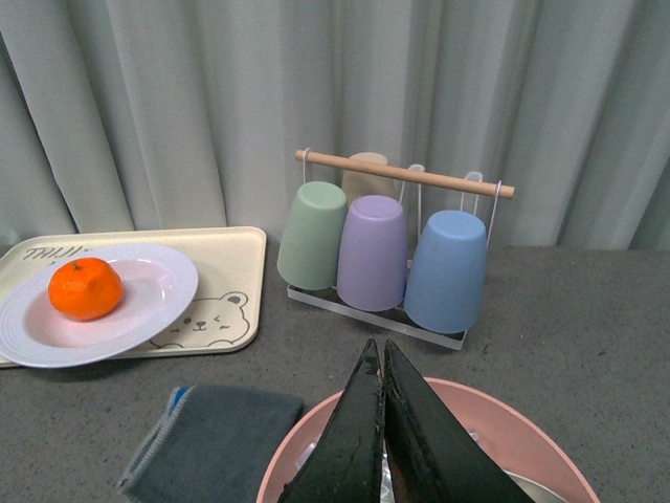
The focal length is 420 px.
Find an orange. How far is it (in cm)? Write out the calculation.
Pixel: (85, 287)
Opposite edges: (75, 259), (94, 318)
Apparent size = sqrt((94 - 75)**2 + (318 - 259)**2) = 62 px
Actual size ~ 7.5 cm
Depth = focal length * actual size / apparent size = 420 * 7.5 / 62 = 50.8 cm
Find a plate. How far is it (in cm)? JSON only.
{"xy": [40, 337], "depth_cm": 46.0}
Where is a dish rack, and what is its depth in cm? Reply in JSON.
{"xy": [394, 320], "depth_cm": 50.3}
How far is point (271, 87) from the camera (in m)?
0.538
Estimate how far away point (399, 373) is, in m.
0.087
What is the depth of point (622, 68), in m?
0.544
